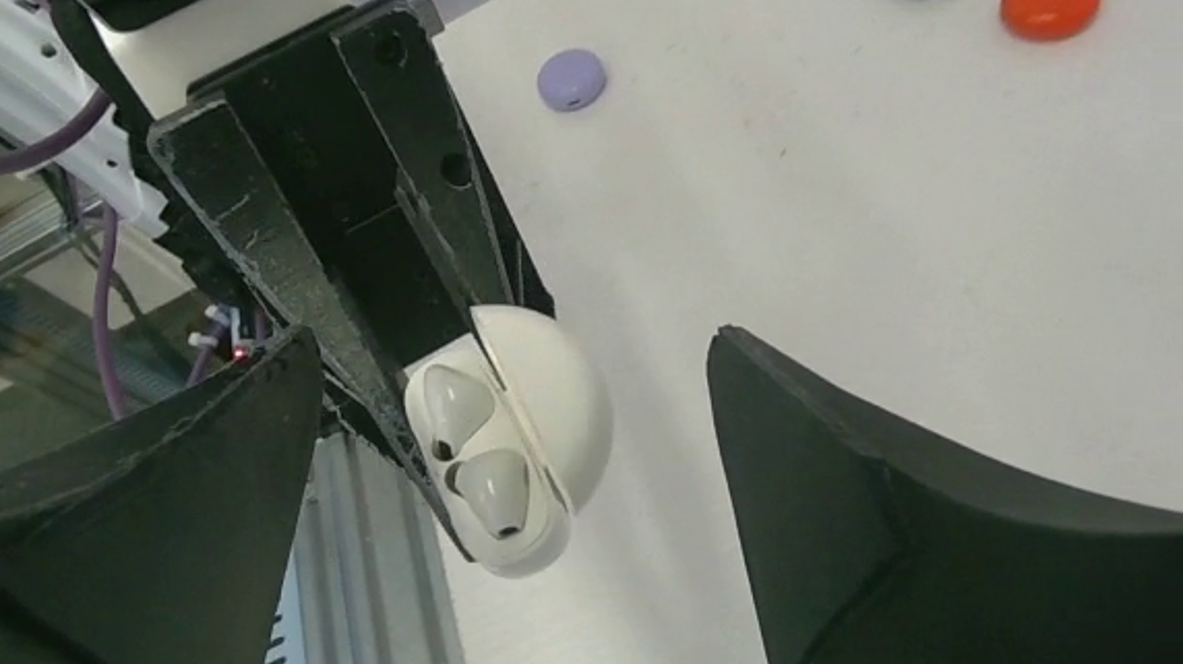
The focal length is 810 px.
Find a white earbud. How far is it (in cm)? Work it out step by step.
Pixel: (460, 400)
Edges: (459, 371), (459, 451)
Apparent size = 451 − 371 = 80 px
True size ≈ 1.6 cm
Depth = focal length × true size / apparent size = 810 × 1.6 / 80 = 16.2 cm
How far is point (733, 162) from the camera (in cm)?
49.8
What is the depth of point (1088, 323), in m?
0.371
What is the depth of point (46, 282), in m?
0.810
